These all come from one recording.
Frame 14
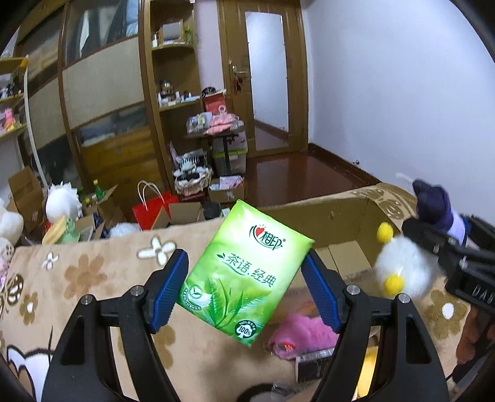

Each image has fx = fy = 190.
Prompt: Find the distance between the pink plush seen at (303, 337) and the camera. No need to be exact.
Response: 18 centimetres

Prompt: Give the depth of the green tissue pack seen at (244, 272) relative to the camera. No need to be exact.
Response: 9 centimetres

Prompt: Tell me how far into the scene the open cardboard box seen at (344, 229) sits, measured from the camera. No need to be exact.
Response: 32 centimetres

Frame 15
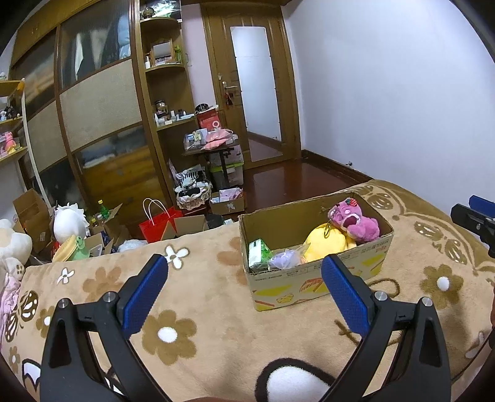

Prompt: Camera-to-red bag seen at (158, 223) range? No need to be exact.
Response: 88 centimetres

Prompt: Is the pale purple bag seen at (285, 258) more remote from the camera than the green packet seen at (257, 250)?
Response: no

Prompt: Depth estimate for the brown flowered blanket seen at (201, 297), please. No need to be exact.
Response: 32 centimetres

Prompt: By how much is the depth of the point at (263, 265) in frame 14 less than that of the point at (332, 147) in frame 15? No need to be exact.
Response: 164 centimetres

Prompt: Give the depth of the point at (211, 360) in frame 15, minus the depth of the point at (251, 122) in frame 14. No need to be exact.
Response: -163 centimetres

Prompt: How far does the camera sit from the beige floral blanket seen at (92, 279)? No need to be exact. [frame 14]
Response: 30 centimetres

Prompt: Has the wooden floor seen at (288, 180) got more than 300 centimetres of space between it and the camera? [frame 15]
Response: no

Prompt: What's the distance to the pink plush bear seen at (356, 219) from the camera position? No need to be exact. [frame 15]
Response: 26 centimetres

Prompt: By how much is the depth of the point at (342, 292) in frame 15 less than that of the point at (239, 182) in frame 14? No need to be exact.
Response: 122 centimetres

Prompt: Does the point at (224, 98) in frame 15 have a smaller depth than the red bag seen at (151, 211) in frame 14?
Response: no

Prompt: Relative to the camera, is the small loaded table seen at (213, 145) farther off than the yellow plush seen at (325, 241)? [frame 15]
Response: yes

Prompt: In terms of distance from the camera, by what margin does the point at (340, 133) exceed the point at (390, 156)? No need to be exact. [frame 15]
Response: 46 centimetres

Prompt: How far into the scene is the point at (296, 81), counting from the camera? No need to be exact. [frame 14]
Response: 169 centimetres

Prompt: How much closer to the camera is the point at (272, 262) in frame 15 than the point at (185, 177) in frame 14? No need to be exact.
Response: 98 centimetres

